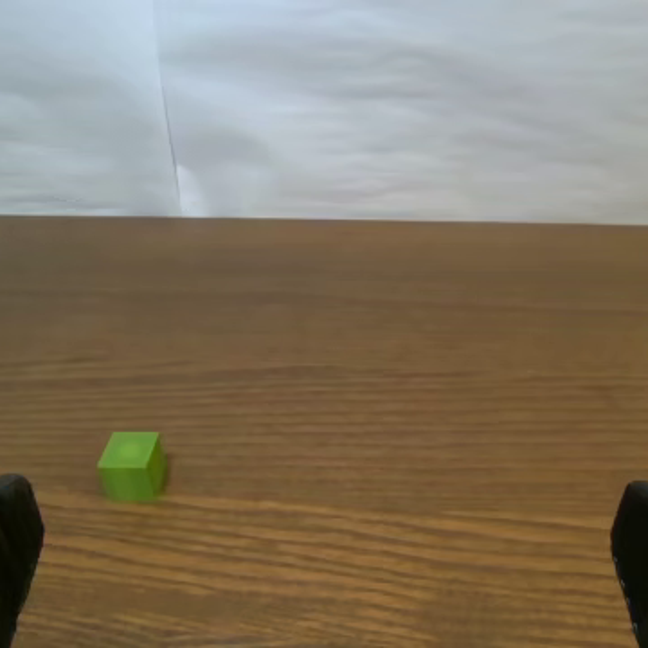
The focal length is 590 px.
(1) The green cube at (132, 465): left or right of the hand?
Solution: I'm going with left.
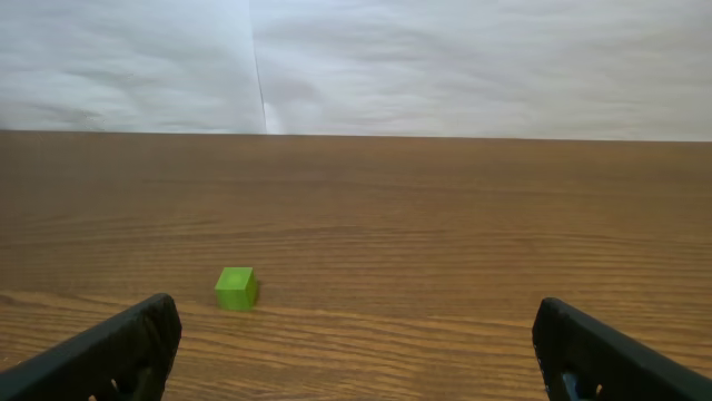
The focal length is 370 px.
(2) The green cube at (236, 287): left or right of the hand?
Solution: I'm going with left.
